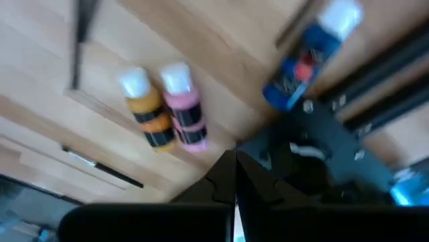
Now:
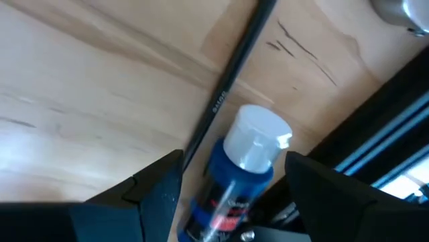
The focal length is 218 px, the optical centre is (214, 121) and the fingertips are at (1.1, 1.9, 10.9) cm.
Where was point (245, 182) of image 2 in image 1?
[323, 36]
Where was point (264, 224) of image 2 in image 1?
[321, 103]
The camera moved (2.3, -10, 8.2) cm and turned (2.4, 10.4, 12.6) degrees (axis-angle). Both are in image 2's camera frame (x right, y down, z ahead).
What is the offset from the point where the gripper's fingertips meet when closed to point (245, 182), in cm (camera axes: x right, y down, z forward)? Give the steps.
In image 1: (323, 36)
Lens distortion: small
Corrected for the turn = (323, 36) rotated by (-2.4, -10.4, -12.6) degrees = (258, 35)
Shift in y = 35 - 182 = -147 px
Pixels from centre = 35 - 121 = -86 px
Depth = (focal length * move down - pixels from centre * move ahead) / shift = (218 * (-10) - (-86) * 8.2) / (-147) = (-2180 - (-705.2)) / (-147) = -1474.8 / (-147) = 10.0 cm
Right of the camera = (x - centre x) * depth / focal length = (245 - 214) * 10.0 / 218 = 1.4 cm
Down from the camera = (y - centre y) * depth / focal length = (182 - 121) * 10.0 / 218 = 2.8 cm
Offset = (right, down, depth) - fingertips = (1.4, 2.8, 10.0) - (1.1, 1.9, 10.9) = (0.3, 0.9, -0.9) cm
Would the fingertips close on that exact spot? yes
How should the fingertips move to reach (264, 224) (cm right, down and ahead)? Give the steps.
In image 1: (321, 103)
Lens distortion: small
Corrected for the turn = (321, 103) rotated by (-2.4, -10.4, -12.6) degrees = (270, 96)
Shift in y = 96 - 224 = -128 px
Pixels from centre = 96 - 121 = -25 px
Depth = (focal length * move down - pixels from centre * move ahead) / shift = (218 * (-10) - (-25) * 8.2) / (-128) = (-2180 - (-205)) / (-128) = -1975 / (-128) = 15.4 cm
Right of the camera = (x - centre x) * depth / focal length = (264 - 214) * 15.4 / 218 = 3.5 cm
Down from the camera = (y - centre y) * depth / focal length = (224 - 121) * 15.4 / 218 = 7.3 cm
Offset = (right, down, depth) - fingertips = (3.5, 7.3, 15.4) - (1.1, 1.9, 10.9) = (2.4, 5.4, 4.5) cm
Would the fingertips close on that exact spot? no
